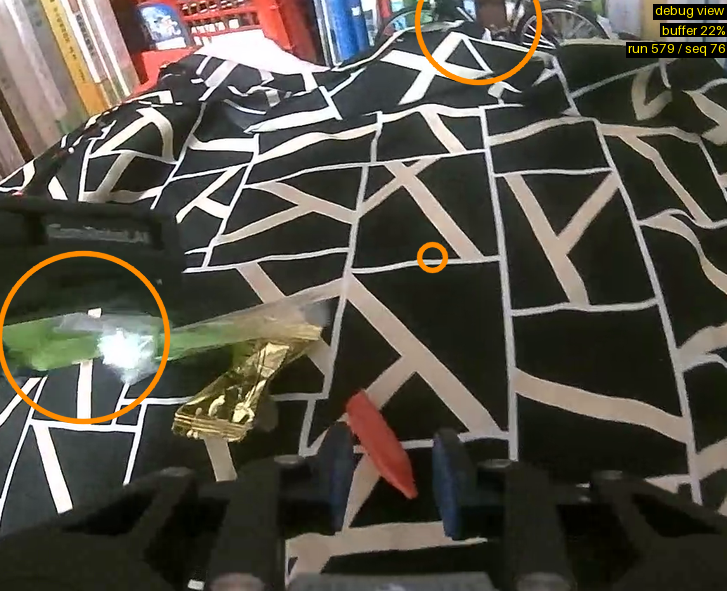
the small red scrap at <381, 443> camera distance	18.3 cm
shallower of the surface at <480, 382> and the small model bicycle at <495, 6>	the surface at <480, 382>
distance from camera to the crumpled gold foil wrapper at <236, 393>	19.6 cm
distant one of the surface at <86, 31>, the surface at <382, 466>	the surface at <86, 31>
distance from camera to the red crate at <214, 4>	41.6 cm
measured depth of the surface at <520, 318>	21.4 cm
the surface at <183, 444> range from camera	21.3 cm
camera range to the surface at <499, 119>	31.9 cm
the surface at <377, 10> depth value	36.7 cm
